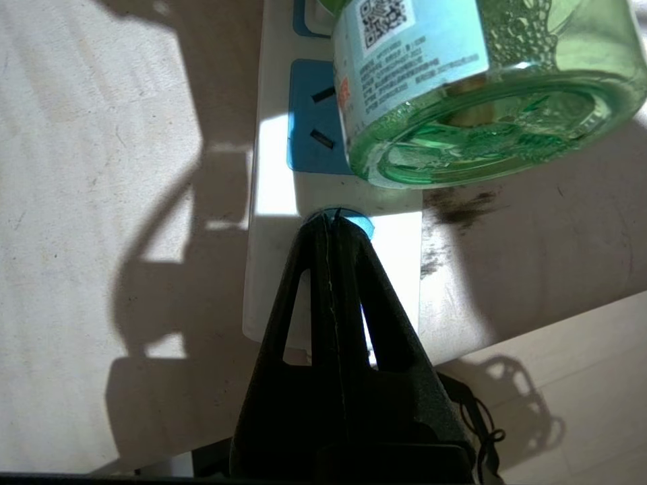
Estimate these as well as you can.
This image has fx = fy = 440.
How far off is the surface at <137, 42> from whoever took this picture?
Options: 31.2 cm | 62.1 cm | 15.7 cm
15.7 cm
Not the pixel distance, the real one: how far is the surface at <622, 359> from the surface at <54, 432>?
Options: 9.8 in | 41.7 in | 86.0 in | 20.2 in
41.7 in
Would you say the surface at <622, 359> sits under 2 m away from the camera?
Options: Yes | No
Yes
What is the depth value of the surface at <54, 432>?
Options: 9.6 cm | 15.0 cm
15.0 cm
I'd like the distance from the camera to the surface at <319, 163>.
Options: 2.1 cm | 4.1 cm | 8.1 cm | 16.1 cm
16.1 cm
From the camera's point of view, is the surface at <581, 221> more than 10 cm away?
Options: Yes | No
Yes
